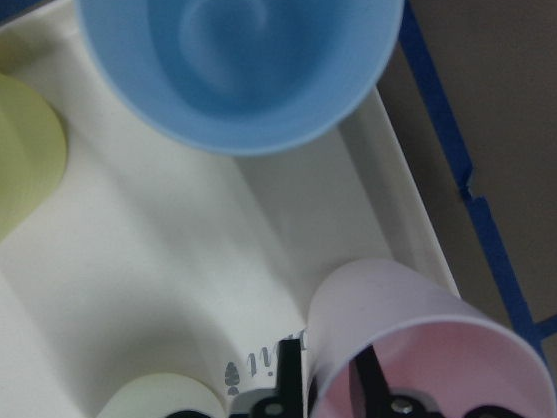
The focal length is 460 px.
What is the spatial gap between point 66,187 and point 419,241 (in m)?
0.156

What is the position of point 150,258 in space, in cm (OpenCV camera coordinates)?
(-5.7, 2.2, 20.7)

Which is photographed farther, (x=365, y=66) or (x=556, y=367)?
(x=556, y=367)

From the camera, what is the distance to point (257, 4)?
0.182 m

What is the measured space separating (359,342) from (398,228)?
0.085 metres

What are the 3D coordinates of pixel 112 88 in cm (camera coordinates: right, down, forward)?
(-3.9, -2.9, 11.0)

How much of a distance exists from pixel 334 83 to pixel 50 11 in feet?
0.383

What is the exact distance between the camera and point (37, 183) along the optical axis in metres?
0.156

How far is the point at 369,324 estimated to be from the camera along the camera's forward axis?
14.4 centimetres

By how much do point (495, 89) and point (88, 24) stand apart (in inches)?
6.63

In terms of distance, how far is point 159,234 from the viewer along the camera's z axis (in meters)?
0.205

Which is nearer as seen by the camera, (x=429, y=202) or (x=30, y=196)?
(x=30, y=196)

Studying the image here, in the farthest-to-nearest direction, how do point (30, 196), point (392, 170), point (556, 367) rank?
point (556, 367) → point (392, 170) → point (30, 196)

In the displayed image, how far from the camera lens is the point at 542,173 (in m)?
0.212

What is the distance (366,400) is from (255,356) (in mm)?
104

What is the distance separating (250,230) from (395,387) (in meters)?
0.096

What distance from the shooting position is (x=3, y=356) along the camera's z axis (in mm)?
213

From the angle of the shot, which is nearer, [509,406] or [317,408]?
[317,408]

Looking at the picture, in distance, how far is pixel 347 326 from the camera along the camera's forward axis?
15.3 centimetres

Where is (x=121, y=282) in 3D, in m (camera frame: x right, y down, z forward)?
(-0.070, 0.033, 0.209)

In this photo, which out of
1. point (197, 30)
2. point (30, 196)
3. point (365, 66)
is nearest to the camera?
point (365, 66)

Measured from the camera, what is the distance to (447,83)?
200mm

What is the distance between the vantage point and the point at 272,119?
157mm
